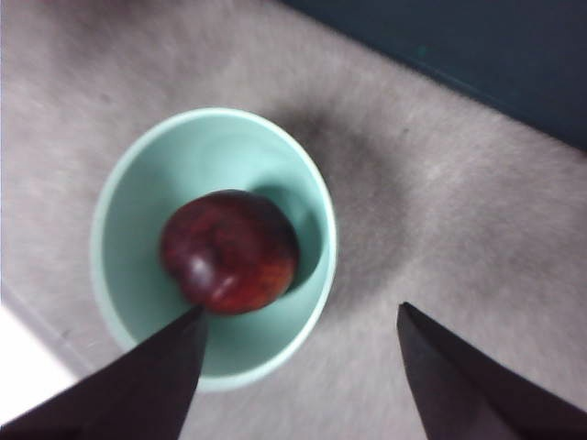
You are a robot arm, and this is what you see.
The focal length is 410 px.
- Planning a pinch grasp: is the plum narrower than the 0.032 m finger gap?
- No
